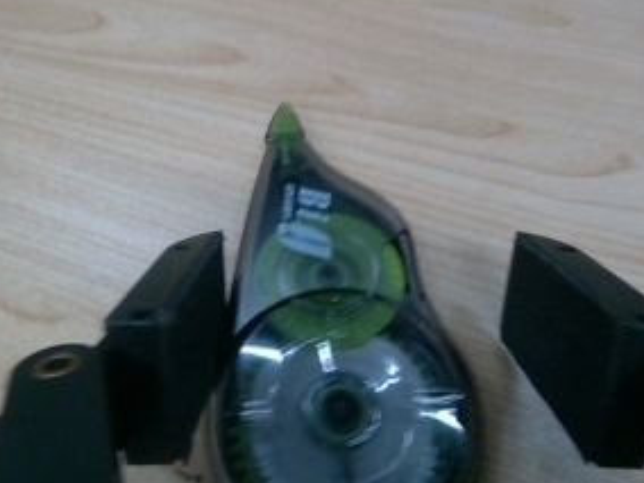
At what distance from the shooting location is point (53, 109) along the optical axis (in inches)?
5.52

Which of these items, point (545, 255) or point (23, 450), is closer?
point (23, 450)

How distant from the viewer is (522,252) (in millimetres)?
88

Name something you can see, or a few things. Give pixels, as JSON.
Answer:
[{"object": "clear correction-tape dispenser", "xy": [336, 350]}]

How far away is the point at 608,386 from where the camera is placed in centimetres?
6.7

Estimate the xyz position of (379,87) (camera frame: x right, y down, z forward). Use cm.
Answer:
(1.7, -4.7, 14.9)

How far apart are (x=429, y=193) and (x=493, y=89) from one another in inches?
1.83

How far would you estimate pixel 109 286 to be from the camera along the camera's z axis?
112mm

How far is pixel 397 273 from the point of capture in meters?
0.10

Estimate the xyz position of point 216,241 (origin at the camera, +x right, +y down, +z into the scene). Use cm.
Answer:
(-2.1, 0.0, 9.9)

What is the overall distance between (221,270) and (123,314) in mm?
33

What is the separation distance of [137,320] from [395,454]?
50mm

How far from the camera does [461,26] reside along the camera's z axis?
166 mm

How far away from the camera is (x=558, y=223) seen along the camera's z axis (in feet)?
0.41

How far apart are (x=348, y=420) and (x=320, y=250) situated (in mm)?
34

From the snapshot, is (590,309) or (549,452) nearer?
(590,309)

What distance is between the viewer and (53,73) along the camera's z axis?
148 millimetres

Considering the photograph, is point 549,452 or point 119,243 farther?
point 119,243
